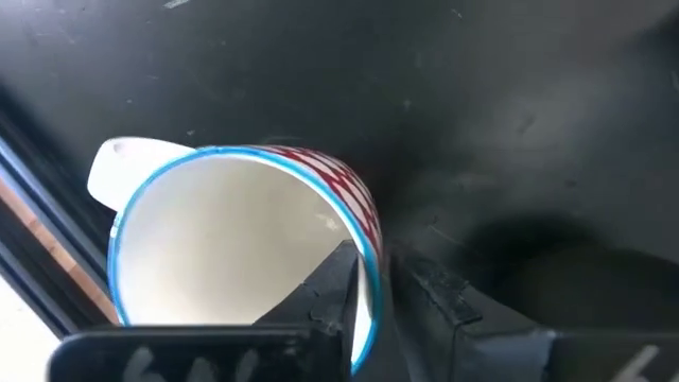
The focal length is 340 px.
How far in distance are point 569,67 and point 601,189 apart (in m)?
0.064

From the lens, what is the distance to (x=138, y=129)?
207 mm

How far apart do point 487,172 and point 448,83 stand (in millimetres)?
51

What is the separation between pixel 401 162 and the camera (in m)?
0.187

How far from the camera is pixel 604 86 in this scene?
0.168 m

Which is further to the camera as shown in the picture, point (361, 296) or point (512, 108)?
point (512, 108)

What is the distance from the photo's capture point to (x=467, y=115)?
0.581 feet

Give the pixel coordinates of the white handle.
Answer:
(117, 170)

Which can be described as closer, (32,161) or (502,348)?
(502,348)

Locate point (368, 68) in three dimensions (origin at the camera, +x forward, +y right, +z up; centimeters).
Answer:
(18.3, 1.4, 6.7)

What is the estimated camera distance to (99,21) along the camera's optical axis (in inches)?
7.98

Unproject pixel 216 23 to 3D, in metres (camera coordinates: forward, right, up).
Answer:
(0.193, -0.071, 0.096)

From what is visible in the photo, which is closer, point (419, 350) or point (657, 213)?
point (419, 350)

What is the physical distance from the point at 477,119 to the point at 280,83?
10.8cm

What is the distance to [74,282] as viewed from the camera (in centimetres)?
22.5

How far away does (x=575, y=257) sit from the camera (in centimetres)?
17.1

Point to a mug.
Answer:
[244, 244]

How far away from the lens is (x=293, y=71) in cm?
18.9
